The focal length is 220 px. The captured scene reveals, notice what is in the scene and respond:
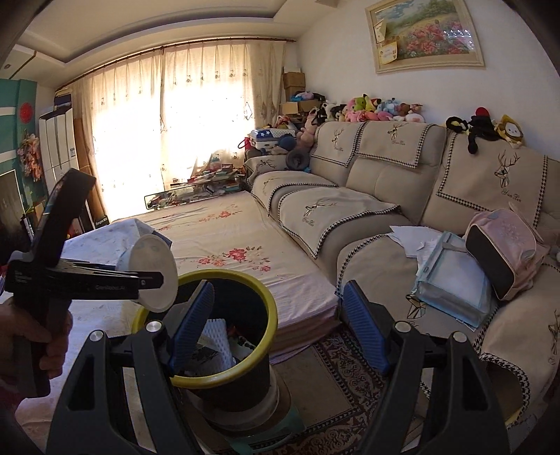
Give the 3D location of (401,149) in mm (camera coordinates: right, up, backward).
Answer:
(756, 482, -1092)

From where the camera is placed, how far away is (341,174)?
166.7 cm

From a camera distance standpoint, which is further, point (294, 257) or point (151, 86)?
point (151, 86)

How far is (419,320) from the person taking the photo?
18.59 inches

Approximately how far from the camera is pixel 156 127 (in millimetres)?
2230

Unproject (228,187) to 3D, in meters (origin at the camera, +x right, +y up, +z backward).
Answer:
(-0.601, 0.506, -2.518)

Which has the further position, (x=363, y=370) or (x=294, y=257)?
(x=294, y=257)

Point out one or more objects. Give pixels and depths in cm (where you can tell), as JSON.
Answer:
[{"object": "floral mattress", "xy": [228, 245], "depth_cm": 143.1}, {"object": "cup", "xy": [153, 269]}]

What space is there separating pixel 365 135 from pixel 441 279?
1278 mm

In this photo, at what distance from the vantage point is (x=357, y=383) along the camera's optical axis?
2.218 ft

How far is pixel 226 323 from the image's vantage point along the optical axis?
0.40 meters

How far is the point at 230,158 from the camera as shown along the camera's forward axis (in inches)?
108.25

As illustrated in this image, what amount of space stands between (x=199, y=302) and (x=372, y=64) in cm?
210.5

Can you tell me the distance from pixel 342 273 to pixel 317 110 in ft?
6.53

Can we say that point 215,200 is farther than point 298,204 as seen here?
Yes

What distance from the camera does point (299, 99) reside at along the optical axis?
7.159ft

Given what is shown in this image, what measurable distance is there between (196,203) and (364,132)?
187.0cm

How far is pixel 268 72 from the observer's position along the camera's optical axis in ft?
7.76
